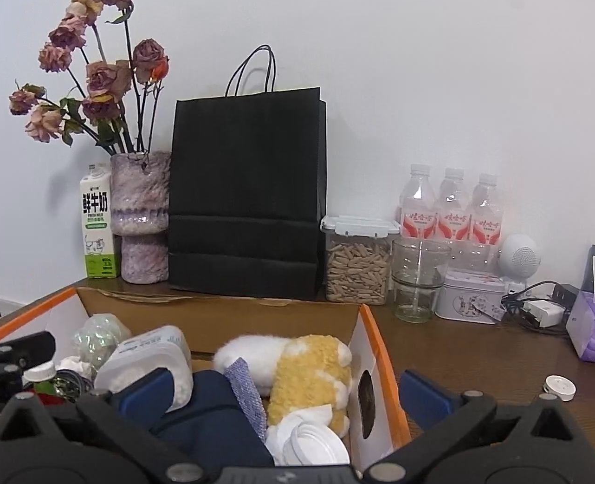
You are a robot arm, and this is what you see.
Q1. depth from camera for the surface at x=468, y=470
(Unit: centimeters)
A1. approximately 4.8 centimeters

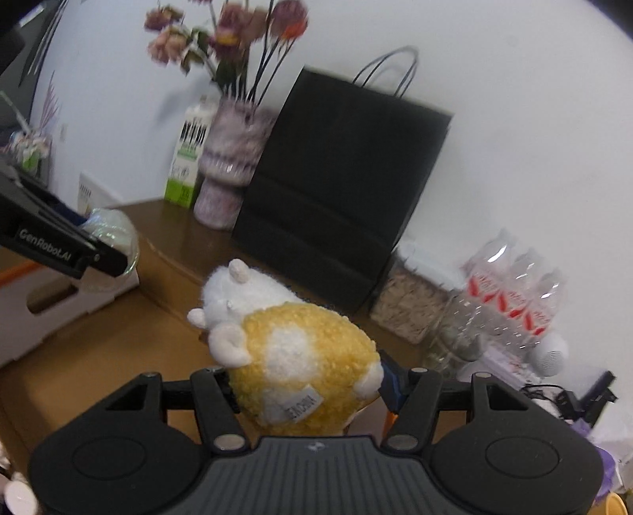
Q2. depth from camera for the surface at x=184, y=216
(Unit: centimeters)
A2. approximately 52.6 centimeters

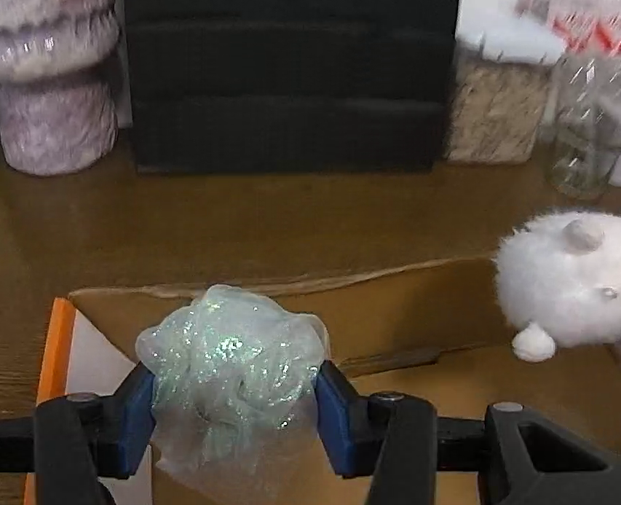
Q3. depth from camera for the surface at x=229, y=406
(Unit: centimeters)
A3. approximately 13.4 centimeters

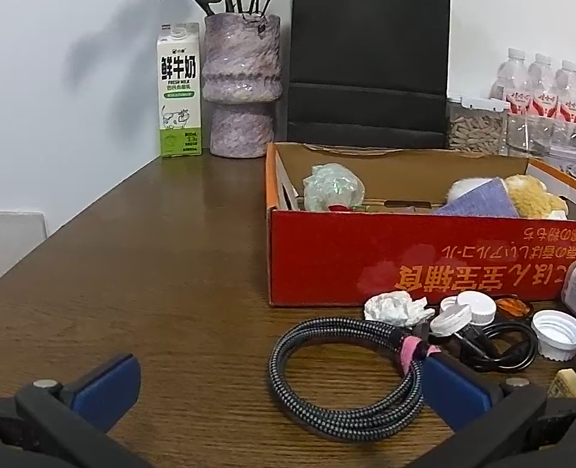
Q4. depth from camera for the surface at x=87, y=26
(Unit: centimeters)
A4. approximately 76.9 centimeters

